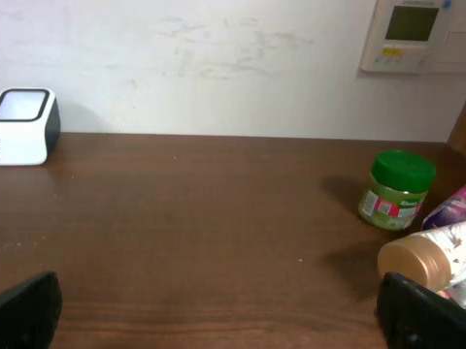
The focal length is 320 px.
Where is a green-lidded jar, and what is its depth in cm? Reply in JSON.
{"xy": [403, 174], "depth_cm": 35.0}
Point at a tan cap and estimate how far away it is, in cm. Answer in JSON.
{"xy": [411, 256], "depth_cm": 24.4}
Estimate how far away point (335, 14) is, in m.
0.534
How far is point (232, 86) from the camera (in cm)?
58.5
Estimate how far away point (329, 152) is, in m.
0.589
